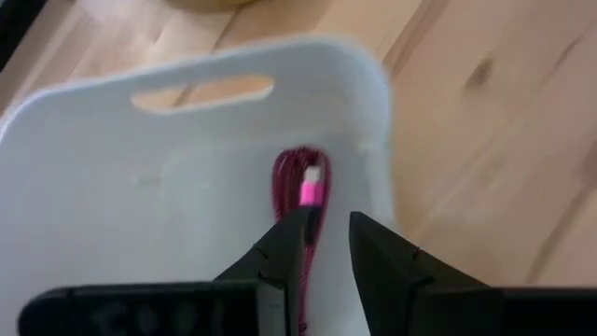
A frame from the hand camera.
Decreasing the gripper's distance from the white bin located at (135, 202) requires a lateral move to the left.
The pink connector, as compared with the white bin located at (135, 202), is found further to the right in the image.
